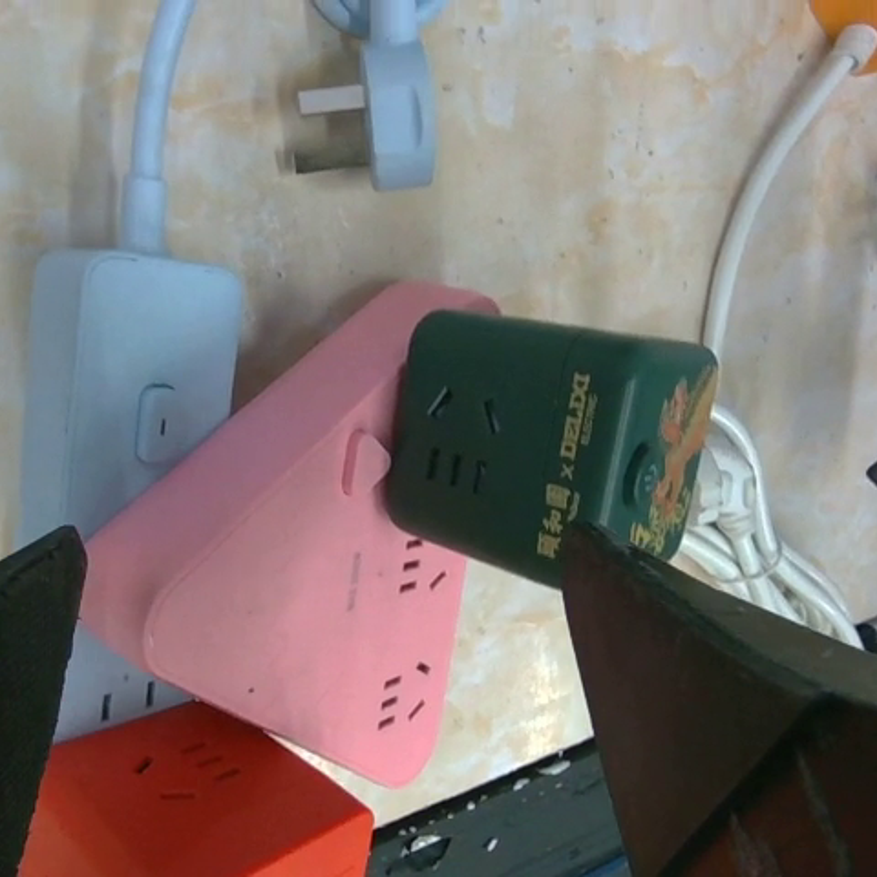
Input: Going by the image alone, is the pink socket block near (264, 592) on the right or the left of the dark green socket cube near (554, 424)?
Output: left
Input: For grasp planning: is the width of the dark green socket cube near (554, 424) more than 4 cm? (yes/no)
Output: yes
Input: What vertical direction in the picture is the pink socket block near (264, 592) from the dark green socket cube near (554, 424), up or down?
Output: down
